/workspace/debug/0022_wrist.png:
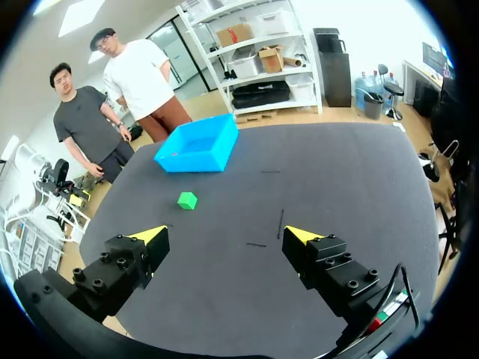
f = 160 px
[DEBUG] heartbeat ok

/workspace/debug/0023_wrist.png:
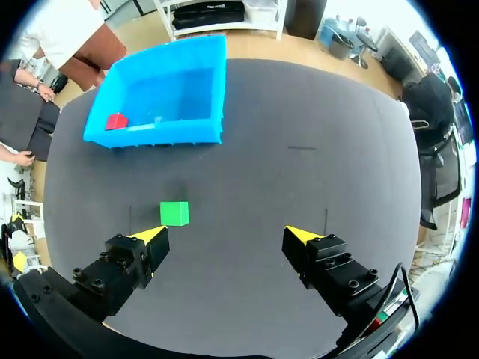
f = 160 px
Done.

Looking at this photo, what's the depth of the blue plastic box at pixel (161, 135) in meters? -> 0.19 m
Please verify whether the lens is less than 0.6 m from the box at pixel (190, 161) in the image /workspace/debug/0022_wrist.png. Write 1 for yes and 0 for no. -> 1
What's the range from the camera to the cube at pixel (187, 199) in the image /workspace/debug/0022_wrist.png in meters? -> 0.35 m
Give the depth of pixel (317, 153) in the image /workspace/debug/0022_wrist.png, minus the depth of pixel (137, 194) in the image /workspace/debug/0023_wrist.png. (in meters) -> 0.10 m
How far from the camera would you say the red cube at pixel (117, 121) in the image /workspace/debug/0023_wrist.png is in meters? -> 0.21 m
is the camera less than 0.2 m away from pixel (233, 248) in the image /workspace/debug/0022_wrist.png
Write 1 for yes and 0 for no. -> 0
